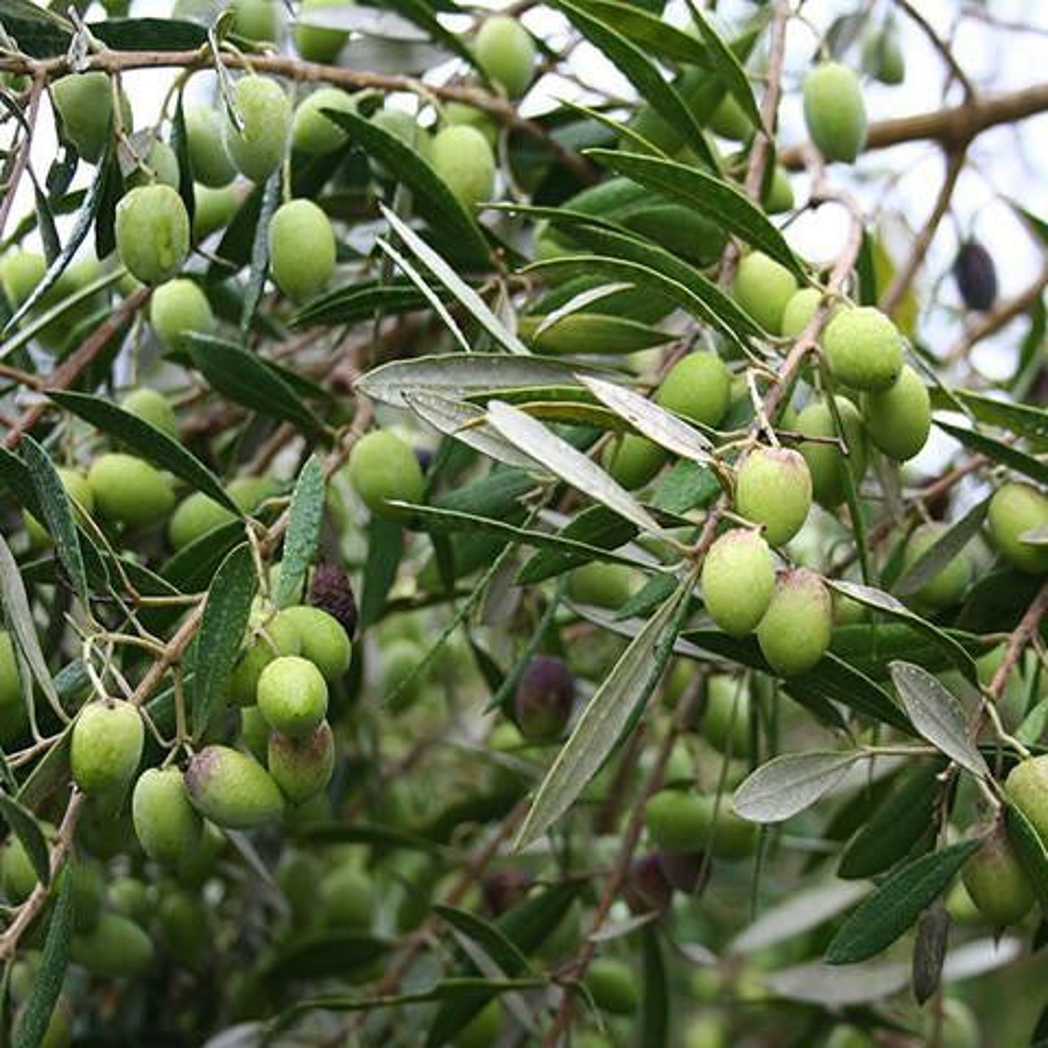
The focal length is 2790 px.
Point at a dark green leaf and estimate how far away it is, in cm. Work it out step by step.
Location: (221, 634)
Opposite edges: (197, 736), (245, 542)
Size in the image = sqrt((245 - 197)^2 + (736 - 542)^2) = 200 px
Physical size: about 3.8 cm
Distance from the camera = focal length * physical size / size in the image = 2790 * 3.8 / 200 = 53.0 cm
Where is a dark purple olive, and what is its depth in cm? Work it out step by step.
Location: (544, 699)
Opposite edges: (538, 741), (551, 656)
Size in the image = sqrt((551 - 538)^2 + (741 - 656)^2) = 86 px
Physical size: about 2.2 cm
Distance from the camera = focal length * physical size / size in the image = 2790 * 2.2 / 86 = 71.4 cm
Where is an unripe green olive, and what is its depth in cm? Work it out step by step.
Location: (828, 453)
Opposite edges: (832, 507), (837, 398)
Size in the image = sqrt((837 - 832)^2 + (507 - 398)^2) = 109 px
Physical size: about 2.2 cm
Distance from the camera = focal length * physical size / size in the image = 2790 * 2.2 / 109 = 56.3 cm
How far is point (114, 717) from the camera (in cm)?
51.6
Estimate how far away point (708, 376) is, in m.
0.569
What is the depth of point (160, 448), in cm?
58.1
